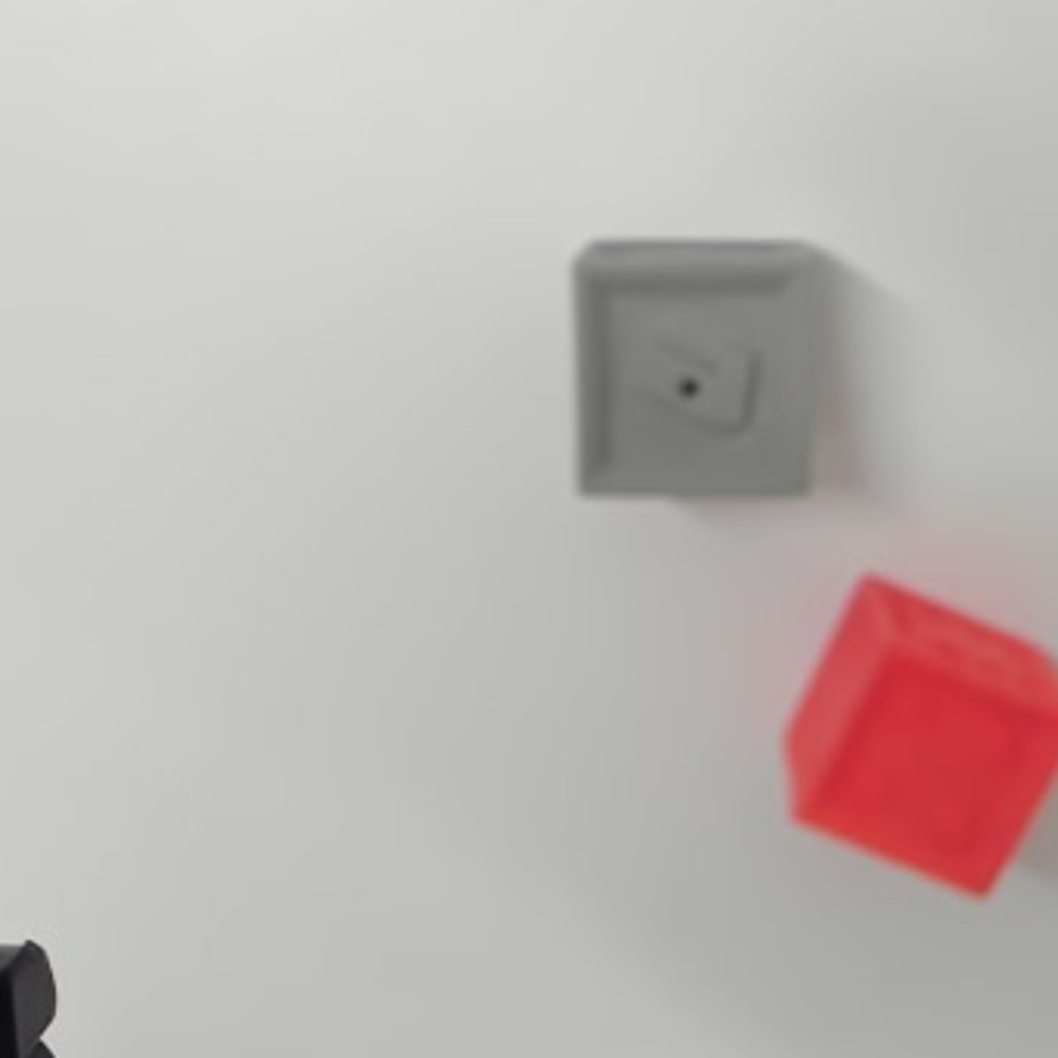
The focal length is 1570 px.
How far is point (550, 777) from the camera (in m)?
0.442
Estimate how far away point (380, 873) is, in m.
0.449
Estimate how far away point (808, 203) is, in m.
0.400
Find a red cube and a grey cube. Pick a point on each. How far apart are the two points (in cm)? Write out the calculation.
Red cube: at (929, 739), depth ≈ 38.2 cm
Grey cube: at (696, 330), depth ≈ 35.6 cm
Offset in the image plane ≈ 11.1 cm
Depth offset = 38.2 - 35.6 = 2.6 cm
Distance = √(offset in the image plane² + depth offset²) = √(11.1² + 2.6²) = 11.4 cm
